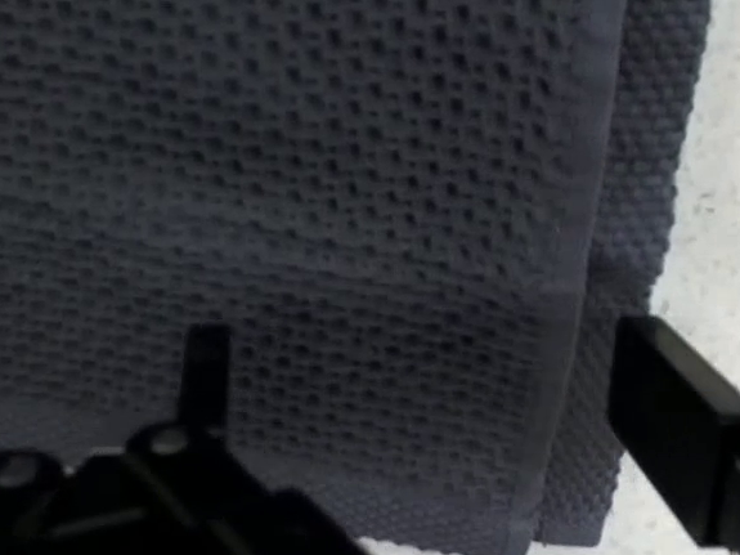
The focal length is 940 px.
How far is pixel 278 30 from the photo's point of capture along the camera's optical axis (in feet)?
0.551

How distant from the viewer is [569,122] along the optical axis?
0.571 feet

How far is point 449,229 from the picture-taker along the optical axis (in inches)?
7.34

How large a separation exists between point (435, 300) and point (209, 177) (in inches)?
2.04

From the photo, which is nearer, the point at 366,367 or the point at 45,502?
the point at 45,502

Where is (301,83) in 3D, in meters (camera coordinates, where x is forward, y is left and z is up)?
(0.172, 0.013, 0.036)

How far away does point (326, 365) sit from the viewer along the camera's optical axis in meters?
0.201

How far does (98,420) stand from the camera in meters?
0.210

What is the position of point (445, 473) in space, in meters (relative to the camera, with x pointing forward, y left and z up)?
(0.213, -0.016, -0.043)

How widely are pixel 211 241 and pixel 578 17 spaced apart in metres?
0.080

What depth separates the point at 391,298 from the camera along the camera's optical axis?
19.3cm

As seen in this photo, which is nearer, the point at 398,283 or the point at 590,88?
the point at 590,88

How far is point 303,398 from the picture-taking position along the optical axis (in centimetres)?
20.5

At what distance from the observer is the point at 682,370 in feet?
0.483

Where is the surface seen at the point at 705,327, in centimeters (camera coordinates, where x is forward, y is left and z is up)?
(20.9, -7.0, -1.1)

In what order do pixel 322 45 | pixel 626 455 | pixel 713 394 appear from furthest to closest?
pixel 626 455, pixel 322 45, pixel 713 394

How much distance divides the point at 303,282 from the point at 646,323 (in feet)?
0.215

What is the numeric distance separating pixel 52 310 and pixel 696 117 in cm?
13.4

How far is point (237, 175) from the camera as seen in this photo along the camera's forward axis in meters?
0.183

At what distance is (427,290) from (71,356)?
0.256 ft

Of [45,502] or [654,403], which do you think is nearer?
[45,502]

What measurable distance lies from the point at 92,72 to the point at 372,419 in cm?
9.4

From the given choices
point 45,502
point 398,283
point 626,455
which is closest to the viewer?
point 45,502
